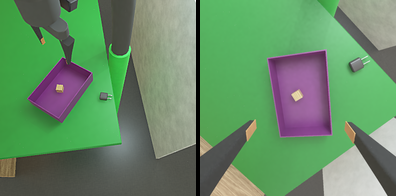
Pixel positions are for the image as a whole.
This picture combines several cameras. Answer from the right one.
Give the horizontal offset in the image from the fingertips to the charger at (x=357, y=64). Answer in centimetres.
13.6 centimetres to the right
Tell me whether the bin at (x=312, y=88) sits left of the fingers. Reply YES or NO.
NO
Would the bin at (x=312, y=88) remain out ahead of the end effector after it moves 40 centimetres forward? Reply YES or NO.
NO
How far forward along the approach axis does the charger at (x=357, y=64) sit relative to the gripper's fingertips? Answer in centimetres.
around 21.0 centimetres
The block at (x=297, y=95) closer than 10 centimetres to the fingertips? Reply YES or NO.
NO
